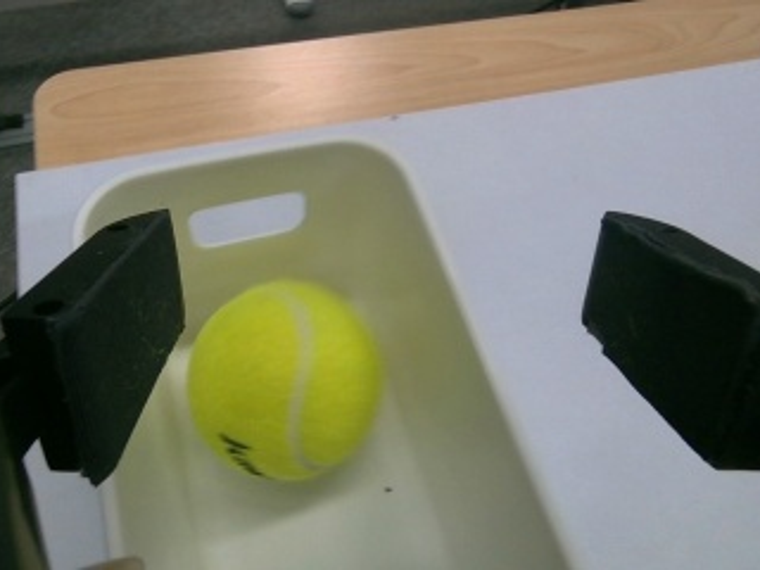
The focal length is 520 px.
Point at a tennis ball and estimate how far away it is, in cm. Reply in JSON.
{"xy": [283, 369], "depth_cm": 15.4}
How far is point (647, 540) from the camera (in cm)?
20.4
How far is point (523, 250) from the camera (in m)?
0.266
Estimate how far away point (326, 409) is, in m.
0.157
